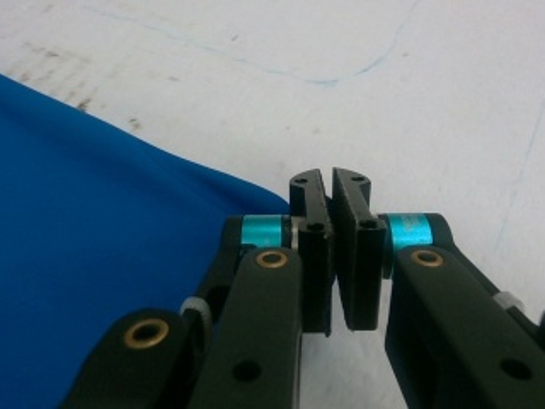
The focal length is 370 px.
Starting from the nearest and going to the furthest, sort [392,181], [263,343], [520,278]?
[263,343], [520,278], [392,181]

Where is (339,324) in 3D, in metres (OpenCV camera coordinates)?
(0.021, 0.036, 0.112)

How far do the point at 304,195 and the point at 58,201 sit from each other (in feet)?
0.350

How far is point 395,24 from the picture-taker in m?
0.184

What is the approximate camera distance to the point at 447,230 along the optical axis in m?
0.084

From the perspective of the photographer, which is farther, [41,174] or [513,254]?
[41,174]

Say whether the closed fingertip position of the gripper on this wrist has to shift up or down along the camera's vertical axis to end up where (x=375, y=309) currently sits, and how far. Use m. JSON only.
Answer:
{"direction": "down", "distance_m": 0.019}

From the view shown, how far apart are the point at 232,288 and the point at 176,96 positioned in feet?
0.450

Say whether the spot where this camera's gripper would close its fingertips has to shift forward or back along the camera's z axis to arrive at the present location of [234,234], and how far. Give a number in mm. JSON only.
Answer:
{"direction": "back", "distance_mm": 22}

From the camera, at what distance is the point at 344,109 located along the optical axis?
16.2cm

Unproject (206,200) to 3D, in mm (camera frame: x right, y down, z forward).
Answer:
(-24, -2, 138)

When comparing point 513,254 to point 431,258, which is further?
point 513,254

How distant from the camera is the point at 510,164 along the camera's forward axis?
139 mm

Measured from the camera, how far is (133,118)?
0.575 ft

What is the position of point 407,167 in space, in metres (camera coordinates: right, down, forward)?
(0.054, -0.014, 0.144)

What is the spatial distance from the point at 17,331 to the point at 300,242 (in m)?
0.108

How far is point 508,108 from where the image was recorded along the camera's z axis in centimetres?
15.1

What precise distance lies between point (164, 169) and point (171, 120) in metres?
0.031

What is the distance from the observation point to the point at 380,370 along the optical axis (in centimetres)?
11.2

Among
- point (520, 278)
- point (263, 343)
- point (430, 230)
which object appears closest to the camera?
point (263, 343)

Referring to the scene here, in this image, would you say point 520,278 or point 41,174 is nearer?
point 520,278

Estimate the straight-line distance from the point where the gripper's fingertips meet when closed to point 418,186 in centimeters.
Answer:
5.2

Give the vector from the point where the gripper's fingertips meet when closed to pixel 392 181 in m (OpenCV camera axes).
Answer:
(0.033, -0.015, 0.030)

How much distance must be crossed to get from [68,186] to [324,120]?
110mm

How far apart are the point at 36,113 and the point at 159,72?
2.35 inches

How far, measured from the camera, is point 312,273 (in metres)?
0.086

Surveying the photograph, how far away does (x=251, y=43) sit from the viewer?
19.0cm
